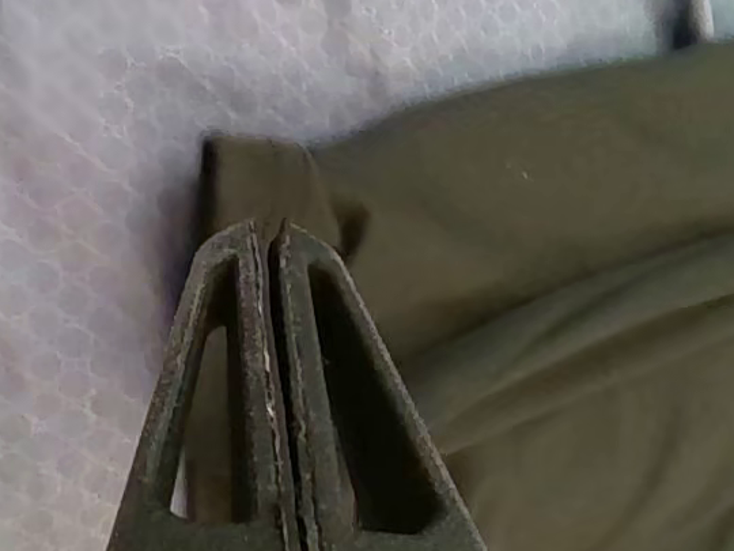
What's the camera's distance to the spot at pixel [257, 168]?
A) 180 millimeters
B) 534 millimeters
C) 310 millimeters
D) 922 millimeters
A)
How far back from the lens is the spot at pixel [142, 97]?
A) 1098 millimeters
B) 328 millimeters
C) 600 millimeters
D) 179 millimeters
D)
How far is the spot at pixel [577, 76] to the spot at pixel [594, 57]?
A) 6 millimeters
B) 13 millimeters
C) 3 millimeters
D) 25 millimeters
D)
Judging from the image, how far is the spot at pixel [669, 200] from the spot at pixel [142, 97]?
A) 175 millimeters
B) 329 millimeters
A)
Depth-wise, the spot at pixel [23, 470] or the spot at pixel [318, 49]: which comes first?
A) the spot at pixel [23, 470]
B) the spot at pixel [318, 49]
A)
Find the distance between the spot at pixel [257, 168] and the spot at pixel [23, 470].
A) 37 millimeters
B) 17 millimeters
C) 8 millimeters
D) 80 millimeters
D)
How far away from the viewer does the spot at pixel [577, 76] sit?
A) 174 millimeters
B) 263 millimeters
B)
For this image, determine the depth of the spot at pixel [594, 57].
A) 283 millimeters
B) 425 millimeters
A)
